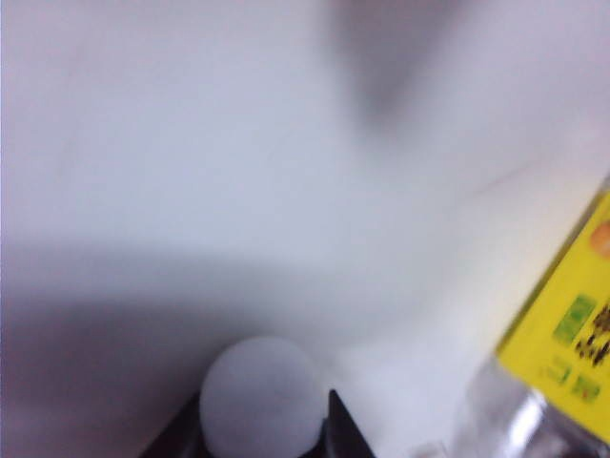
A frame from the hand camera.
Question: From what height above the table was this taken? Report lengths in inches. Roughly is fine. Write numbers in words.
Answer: Three inches.

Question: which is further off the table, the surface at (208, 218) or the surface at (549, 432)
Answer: The surface at (549, 432).

